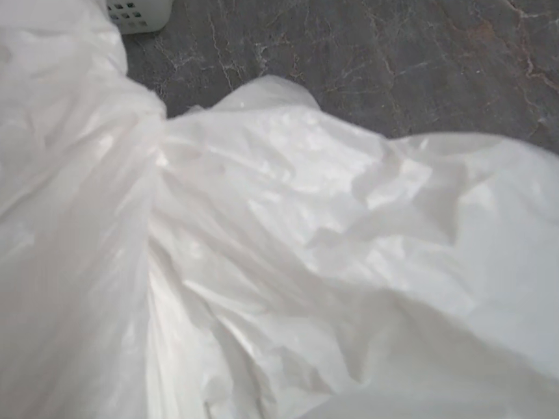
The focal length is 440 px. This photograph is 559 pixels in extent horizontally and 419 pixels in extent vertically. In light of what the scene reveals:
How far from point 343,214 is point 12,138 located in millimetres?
70

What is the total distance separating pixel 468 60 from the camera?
361 mm

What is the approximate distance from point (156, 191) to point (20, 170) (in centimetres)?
2.8

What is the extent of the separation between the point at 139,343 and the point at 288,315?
0.101 ft

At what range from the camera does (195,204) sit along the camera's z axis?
8.5cm

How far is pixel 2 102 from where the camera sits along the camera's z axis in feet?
0.278

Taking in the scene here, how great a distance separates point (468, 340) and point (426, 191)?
28 mm

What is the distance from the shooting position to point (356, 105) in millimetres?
353

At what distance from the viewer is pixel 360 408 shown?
0.090m

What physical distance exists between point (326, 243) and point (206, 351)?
0.031m

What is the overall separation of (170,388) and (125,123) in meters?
0.048

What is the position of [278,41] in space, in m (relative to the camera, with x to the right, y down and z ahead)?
(-0.005, -0.131, 0.379)

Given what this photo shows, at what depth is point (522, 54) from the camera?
0.360 metres

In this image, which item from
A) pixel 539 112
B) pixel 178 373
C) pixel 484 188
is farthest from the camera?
pixel 539 112

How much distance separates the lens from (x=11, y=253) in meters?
0.074

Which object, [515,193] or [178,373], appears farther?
[515,193]

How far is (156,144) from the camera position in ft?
0.278

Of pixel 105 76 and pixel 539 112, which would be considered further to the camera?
pixel 539 112

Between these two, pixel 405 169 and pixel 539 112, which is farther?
pixel 539 112

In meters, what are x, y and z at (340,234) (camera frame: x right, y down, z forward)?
(0.011, 0.005, 0.091)

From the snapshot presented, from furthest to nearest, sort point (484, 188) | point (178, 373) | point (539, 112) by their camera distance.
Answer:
point (539, 112), point (484, 188), point (178, 373)

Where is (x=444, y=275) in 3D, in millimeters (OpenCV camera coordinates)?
(30, 12, 91)

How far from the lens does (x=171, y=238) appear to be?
84mm
